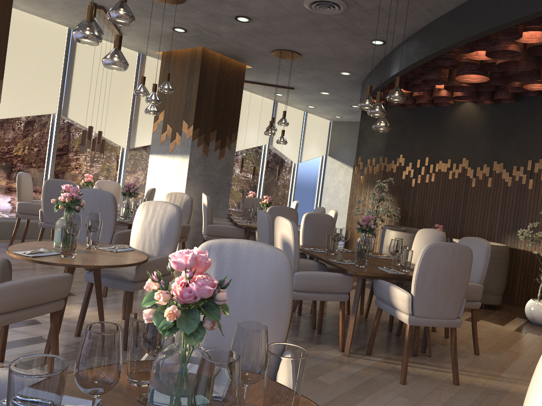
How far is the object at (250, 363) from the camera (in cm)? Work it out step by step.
Endpoints: (249, 320), (249, 405)
Physical size: about 19.4 cm
Apparent size = 405 - 320 = 85 px
Focal length: about 470 px
Depth = focal length * physical size / apparent size = 470 * 19.4 / 85 = 107.3 cm
